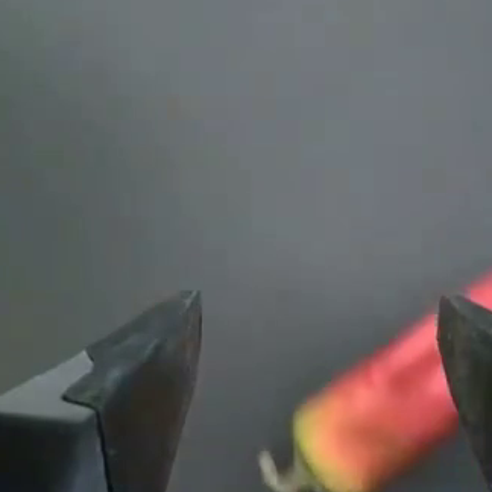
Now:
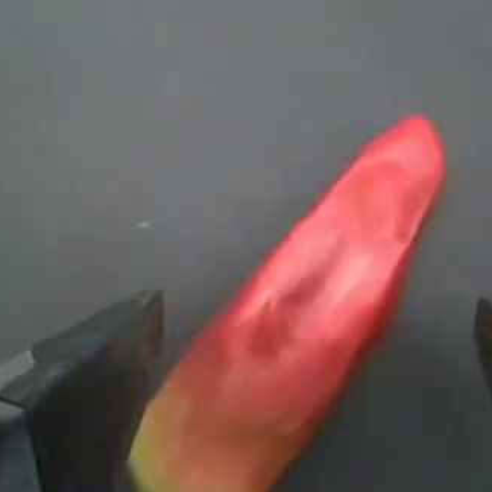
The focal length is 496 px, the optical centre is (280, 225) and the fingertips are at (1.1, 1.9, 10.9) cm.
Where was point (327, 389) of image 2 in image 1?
[429, 423]
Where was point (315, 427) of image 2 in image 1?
[418, 449]
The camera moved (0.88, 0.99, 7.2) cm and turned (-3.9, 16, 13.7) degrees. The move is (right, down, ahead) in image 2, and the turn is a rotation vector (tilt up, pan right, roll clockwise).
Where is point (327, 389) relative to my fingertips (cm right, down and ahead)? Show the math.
Match in image 1: (429, 423)
Lens distortion: small
With the camera's turn undone = (429, 423) rotated by (3.9, -16, -13.7) degrees = (321, 354)
Shift in y = 354 - 389 = -35 px
Pixels from centre = 354 - 225 = 129 px
Depth = (focal length × move down - pixels from centre × move ahead) / shift = (496 × 0.99 - 129 × 7.2) / (-35) = (491.04 - 928.8) / (-35) = -437.76 / (-35) = 12.5 cm
Right of the camera = (x - centre x) × depth / focal length = (327 - 280) × 12.5 / 496 = 1.2 cm
Down from the camera = (y - centre y) × depth / focal length = (389 - 225) × 12.5 / 496 = 4.1 cm
From the fingertips = (right, down, depth) - fingertips = (1.2, 4.1, 12.5) - (1.1, 1.9, 10.9) = (0.1, 2.2, 1.6) cm
Between the fingers? no
